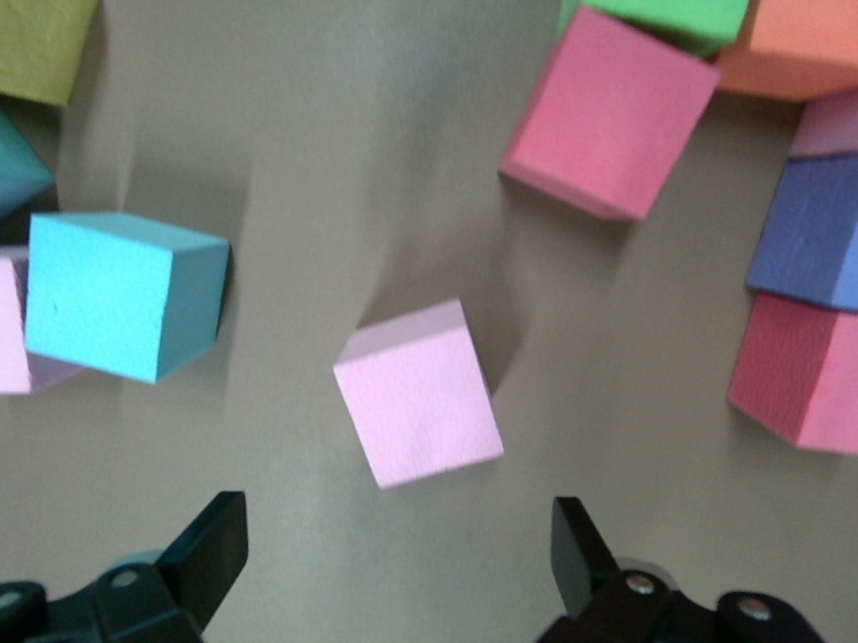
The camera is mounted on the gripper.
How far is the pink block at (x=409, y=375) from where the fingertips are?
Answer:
6.9 cm.
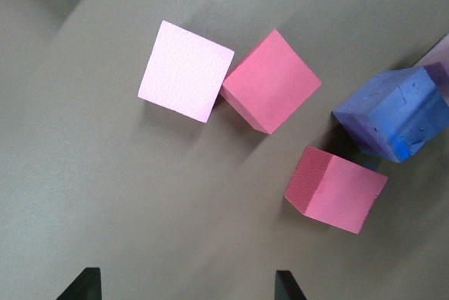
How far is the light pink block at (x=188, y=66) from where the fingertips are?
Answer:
15.8 cm.
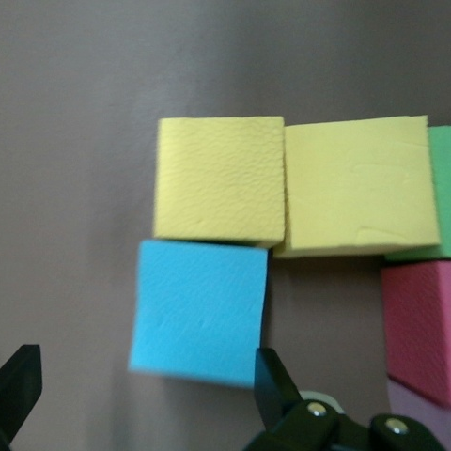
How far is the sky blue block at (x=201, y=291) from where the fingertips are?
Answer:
4.2 cm.
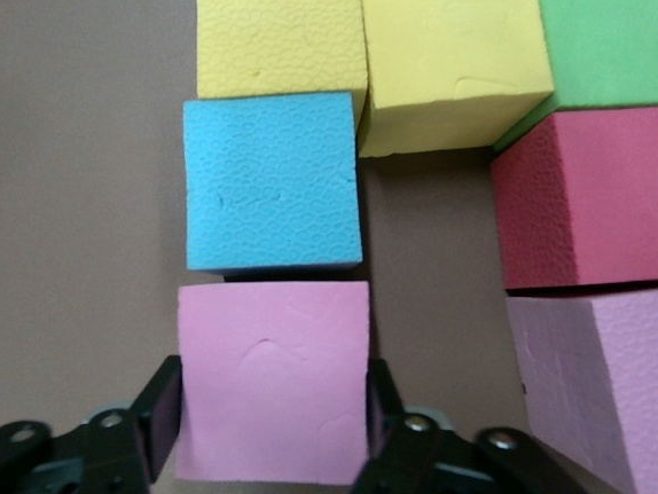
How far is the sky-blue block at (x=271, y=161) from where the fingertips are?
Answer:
8.5 cm.
